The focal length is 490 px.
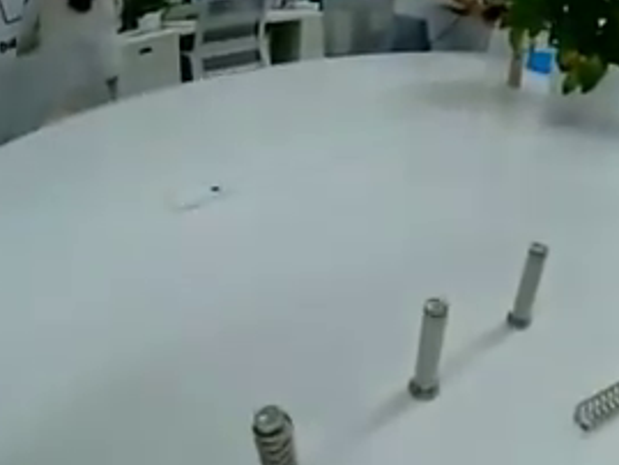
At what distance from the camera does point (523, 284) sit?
0.888ft

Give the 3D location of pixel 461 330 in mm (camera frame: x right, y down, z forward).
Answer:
(93, 60, 284)

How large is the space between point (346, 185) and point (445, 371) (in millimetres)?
260

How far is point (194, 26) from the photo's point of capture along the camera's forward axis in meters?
2.796

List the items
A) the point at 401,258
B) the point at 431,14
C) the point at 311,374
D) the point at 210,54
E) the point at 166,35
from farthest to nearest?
1. the point at 210,54
2. the point at 166,35
3. the point at 431,14
4. the point at 401,258
5. the point at 311,374

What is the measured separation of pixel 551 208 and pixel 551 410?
272mm

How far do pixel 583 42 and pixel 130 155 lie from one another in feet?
2.219

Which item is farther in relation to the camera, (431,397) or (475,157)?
(475,157)

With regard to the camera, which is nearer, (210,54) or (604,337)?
(604,337)

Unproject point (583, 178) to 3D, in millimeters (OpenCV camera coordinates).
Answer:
(317, -78, 516)

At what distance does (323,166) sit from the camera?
1.725 feet

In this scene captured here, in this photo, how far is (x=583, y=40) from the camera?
65.0 centimetres

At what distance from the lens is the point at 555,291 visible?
316 millimetres

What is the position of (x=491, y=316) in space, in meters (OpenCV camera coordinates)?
(0.117, 0.053, 0.295)

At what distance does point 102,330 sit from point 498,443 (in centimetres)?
26.0

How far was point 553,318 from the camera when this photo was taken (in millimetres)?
290

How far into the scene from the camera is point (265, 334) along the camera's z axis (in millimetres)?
292

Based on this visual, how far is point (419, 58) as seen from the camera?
1.253 metres

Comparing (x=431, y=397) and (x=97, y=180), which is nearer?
(x=431, y=397)

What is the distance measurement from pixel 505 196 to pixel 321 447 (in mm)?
336

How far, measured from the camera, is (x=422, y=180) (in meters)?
0.488

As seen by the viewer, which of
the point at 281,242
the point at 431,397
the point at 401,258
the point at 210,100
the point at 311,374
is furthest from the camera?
the point at 210,100

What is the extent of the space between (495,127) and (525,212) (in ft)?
0.959
